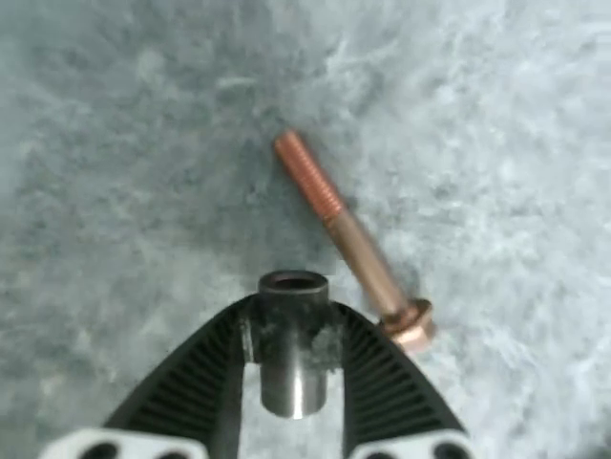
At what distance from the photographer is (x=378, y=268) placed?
13.4 centimetres

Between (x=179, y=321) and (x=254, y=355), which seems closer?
(x=254, y=355)

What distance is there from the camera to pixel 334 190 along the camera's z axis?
0.132 m

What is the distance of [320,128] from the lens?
0.132 metres

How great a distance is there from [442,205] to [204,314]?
3.37 inches

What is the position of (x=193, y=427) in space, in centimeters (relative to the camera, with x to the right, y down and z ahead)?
(-2.3, 3.7, 8.0)

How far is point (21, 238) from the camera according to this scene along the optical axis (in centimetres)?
13.6

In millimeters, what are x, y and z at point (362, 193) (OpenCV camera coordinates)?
(15, -12, 137)

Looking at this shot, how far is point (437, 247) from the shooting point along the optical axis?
141 millimetres

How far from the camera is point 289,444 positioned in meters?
0.153

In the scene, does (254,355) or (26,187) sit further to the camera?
(26,187)

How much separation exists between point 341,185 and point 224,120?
0.134 feet

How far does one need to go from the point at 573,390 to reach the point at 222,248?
0.133m

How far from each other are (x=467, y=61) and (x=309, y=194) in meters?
0.062

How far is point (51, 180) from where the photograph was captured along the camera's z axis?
133 mm

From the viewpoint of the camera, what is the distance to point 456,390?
152 millimetres

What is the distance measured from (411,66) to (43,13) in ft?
0.355

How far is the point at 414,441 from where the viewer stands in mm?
76

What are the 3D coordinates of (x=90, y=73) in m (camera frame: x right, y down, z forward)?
(-0.066, -0.046, 0.127)

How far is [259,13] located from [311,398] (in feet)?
0.353
